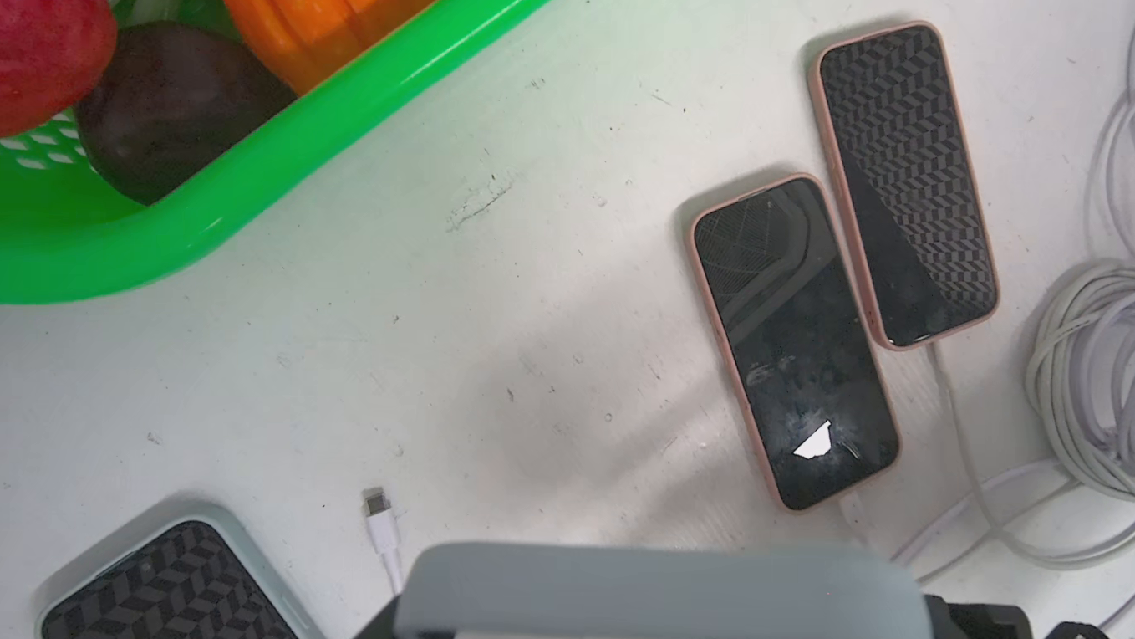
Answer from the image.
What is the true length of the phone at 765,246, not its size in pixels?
approximately 5.9 inches
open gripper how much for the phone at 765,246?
approximately 2.9 inches
